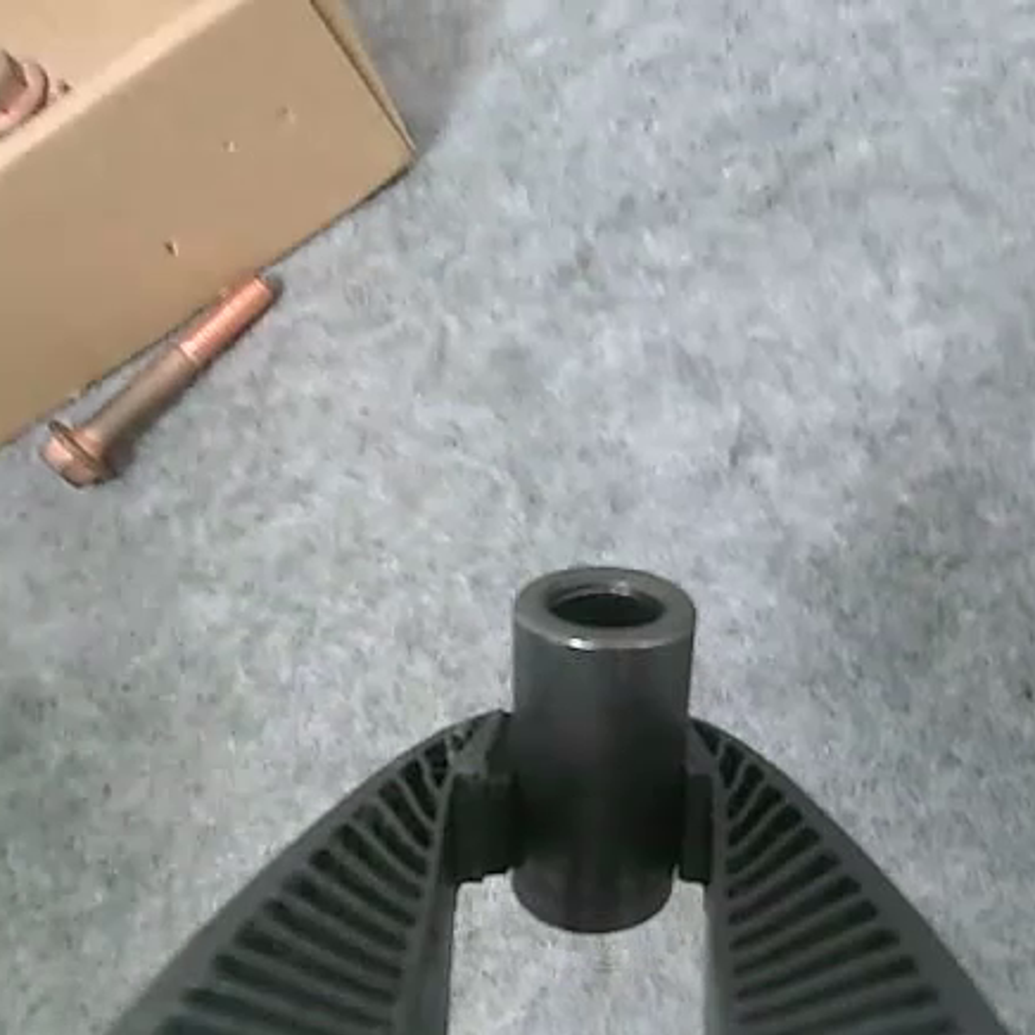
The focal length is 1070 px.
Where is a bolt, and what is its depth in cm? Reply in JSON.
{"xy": [89, 452], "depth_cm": 28.4}
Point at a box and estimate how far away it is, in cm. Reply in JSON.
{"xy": [202, 131], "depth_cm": 26.2}
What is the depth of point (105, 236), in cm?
27.2
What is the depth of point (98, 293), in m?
0.284
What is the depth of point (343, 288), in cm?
29.6
